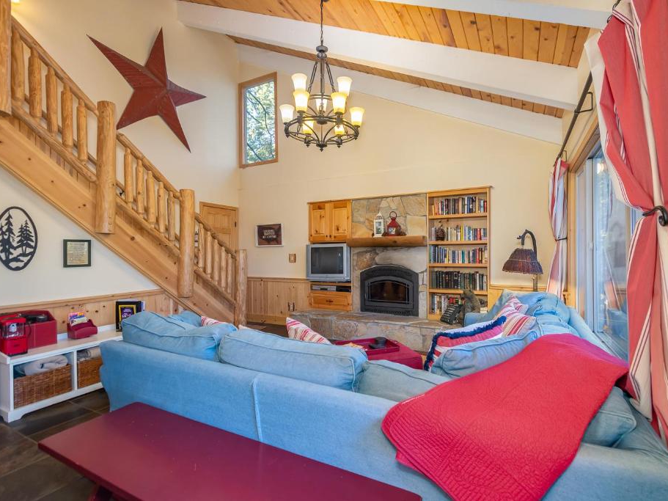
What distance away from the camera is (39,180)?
11.4 feet

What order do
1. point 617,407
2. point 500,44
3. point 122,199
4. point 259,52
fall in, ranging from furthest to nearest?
point 259,52 → point 122,199 → point 500,44 → point 617,407

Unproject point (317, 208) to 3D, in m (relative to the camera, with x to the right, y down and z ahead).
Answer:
(-0.27, -0.72, 6.25)

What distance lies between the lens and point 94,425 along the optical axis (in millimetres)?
1680

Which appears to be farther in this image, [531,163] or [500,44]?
[531,163]

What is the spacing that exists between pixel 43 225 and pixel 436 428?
431 centimetres

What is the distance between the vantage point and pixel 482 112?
4.79 metres

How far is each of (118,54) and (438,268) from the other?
5383 millimetres

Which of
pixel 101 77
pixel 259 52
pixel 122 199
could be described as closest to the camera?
pixel 122 199

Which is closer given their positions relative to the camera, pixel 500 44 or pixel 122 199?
pixel 500 44

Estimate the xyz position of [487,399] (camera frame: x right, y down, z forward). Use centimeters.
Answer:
(50, 49, 117)

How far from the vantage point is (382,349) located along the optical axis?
9.68ft

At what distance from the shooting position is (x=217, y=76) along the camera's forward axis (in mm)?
6601

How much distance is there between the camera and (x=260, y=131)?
693 centimetres

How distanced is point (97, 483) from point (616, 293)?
119 inches

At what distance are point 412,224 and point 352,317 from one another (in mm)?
1659

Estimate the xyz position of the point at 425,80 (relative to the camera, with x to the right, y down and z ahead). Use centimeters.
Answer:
(125, -231, 487)

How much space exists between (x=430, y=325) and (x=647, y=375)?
3.64 metres

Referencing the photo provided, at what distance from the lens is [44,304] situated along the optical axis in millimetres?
3726

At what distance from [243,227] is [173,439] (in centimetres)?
579

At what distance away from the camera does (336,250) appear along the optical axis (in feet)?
19.3

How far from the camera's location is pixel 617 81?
1271 mm

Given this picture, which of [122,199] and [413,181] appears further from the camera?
[413,181]
